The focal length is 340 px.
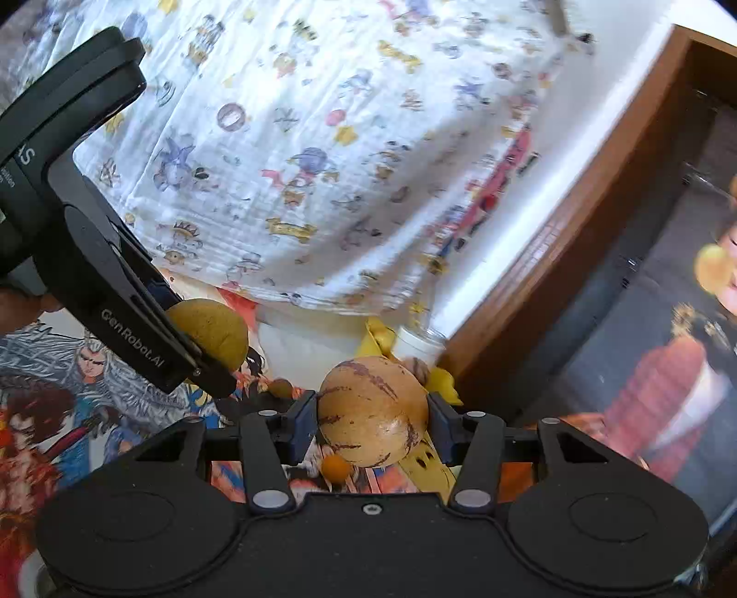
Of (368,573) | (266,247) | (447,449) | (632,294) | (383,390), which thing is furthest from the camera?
(632,294)

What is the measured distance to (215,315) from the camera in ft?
0.641

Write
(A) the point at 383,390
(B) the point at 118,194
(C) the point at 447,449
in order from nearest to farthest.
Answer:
(C) the point at 447,449
(A) the point at 383,390
(B) the point at 118,194

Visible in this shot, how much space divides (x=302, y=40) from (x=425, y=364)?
49.0 centimetres

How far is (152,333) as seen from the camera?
119 mm

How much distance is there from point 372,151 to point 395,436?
0.404 m

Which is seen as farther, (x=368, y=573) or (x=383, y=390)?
(x=383, y=390)

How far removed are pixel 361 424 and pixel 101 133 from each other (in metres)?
0.419

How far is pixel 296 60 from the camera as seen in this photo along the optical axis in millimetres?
321

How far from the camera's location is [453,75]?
40.8cm

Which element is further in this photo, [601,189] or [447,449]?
[601,189]

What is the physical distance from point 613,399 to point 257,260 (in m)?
0.782

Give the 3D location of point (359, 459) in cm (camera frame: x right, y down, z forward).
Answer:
(-0.5, 5.7, 12.9)

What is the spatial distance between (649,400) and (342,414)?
2.594ft

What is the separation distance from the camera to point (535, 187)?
2.180 ft

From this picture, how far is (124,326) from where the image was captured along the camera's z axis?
0.356 ft

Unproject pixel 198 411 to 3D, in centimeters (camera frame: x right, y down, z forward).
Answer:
(-17.3, 9.4, 30.6)

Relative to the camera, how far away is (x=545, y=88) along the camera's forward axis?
501mm

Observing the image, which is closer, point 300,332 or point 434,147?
point 434,147

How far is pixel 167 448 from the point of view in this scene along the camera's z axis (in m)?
0.074

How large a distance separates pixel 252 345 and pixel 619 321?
79.2 centimetres

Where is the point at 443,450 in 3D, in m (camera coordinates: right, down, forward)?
(0.024, 0.045, 0.109)

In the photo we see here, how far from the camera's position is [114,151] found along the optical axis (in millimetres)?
281
